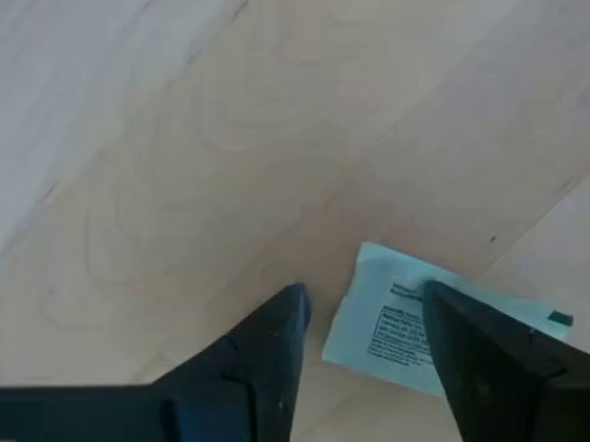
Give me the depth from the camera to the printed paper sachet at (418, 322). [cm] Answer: Around 10.1 cm
